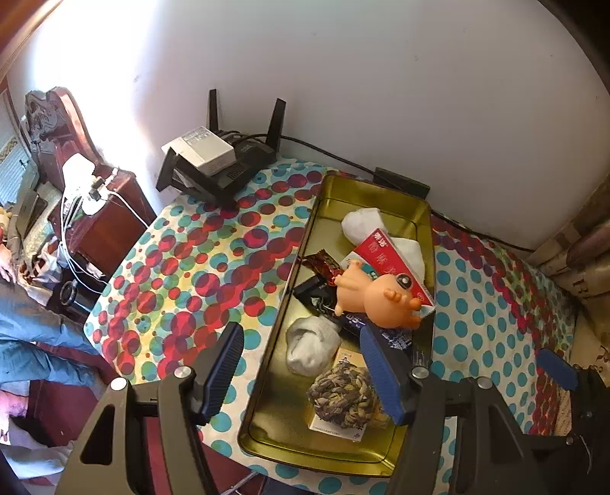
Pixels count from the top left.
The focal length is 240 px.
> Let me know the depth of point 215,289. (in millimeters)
271 mm.
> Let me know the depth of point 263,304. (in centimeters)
26.5 cm.
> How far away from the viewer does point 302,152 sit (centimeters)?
39.3 cm.
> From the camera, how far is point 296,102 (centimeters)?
31.8 cm.
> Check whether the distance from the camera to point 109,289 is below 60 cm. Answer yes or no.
Yes.
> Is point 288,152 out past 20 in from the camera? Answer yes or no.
No.
